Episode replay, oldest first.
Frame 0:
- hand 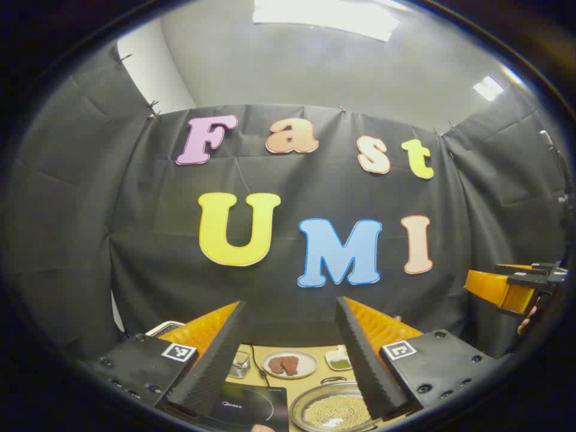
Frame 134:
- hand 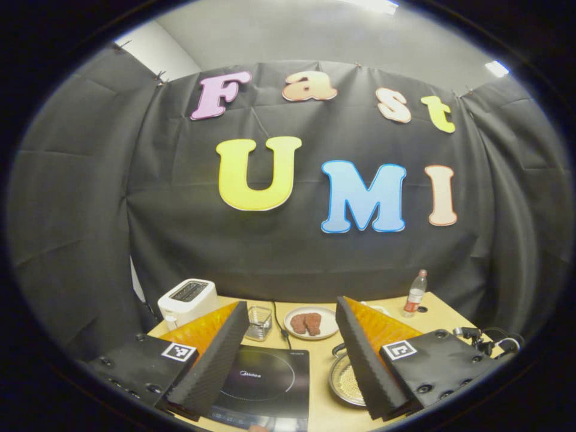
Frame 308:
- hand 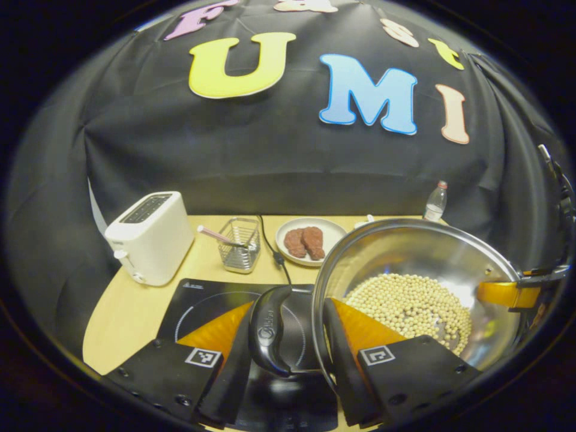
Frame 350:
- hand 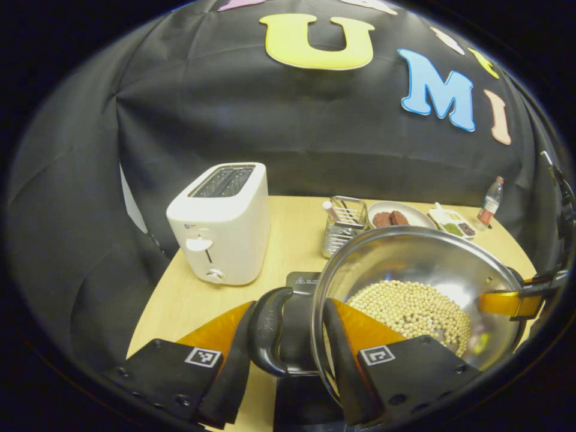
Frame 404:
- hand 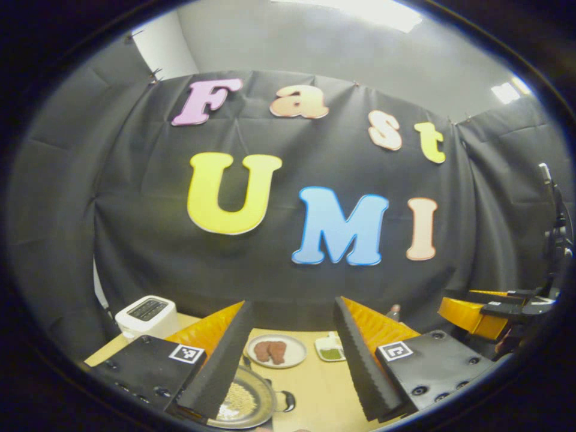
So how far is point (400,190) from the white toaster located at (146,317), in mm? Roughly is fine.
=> Best guess: 1089 mm.
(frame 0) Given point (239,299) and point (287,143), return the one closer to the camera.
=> Pretty sure it's point (239,299).
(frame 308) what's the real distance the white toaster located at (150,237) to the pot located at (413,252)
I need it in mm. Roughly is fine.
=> I'd say 475 mm.
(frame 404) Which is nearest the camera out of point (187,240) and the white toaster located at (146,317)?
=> The white toaster located at (146,317) sits closer.
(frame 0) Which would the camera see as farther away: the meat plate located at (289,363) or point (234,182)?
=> It's point (234,182).
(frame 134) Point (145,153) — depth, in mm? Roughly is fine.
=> 746 mm.
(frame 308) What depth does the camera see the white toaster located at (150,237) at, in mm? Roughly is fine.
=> I'd say 330 mm.
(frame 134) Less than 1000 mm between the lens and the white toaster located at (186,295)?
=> yes
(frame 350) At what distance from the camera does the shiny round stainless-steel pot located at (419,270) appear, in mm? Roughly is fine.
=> 207 mm or so.
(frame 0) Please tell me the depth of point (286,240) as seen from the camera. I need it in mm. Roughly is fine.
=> Estimated at 779 mm.
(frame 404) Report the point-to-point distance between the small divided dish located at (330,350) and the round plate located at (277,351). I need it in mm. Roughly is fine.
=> Around 202 mm, point to point.
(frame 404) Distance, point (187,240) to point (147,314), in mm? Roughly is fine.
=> Close to 363 mm.
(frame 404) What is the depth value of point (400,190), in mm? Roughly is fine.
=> 724 mm from the camera.
